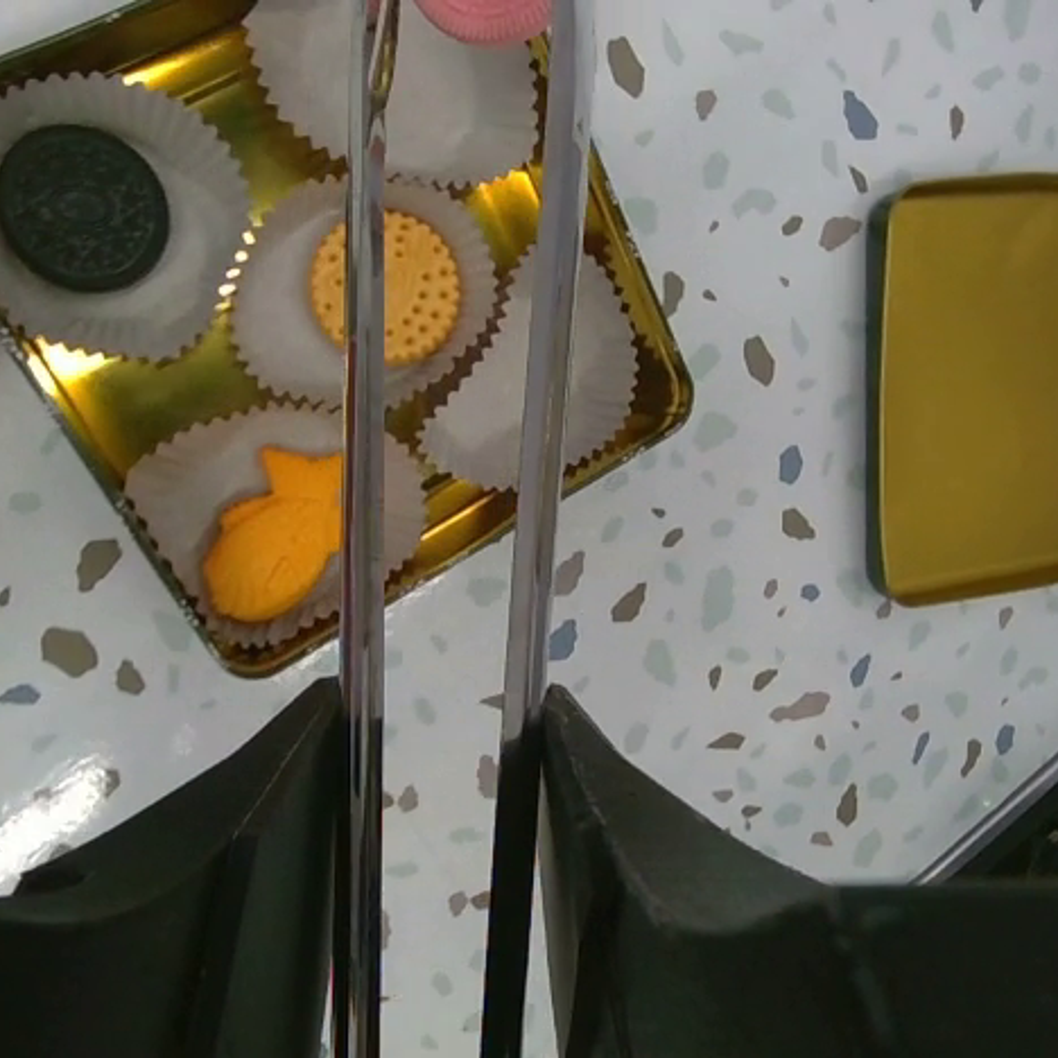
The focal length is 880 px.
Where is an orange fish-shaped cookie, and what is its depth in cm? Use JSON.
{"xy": [276, 564], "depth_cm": 27.7}
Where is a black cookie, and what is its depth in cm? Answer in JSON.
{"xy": [82, 204], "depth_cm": 24.5}
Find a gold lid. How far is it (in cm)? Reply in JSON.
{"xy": [1029, 385], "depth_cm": 39.6}
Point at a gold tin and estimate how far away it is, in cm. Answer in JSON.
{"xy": [654, 408], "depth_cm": 29.5}
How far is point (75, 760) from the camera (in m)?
0.292
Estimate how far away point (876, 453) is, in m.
0.366
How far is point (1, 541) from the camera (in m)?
0.273
